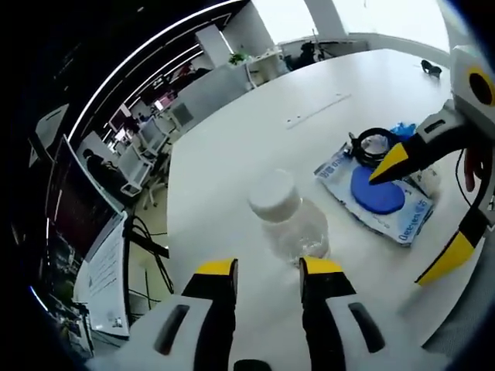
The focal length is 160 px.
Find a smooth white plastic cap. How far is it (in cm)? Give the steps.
Position in the image: (274, 200)
Edge pixels: (258, 215), (293, 180)
Apparent size = √((293 - 258)² + (215 - 180)²) = 49 px
True size ≈ 2.9 cm
Distance = focal length · true size / apparent size = 160 · 2.9 / 49 = 9.5 cm
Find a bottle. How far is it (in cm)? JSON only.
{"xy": [295, 226], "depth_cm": 10.8}
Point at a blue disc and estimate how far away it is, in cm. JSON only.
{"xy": [382, 199], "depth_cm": 21.4}
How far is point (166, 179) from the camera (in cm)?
223.3
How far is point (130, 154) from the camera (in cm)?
170.0
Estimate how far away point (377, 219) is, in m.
0.203
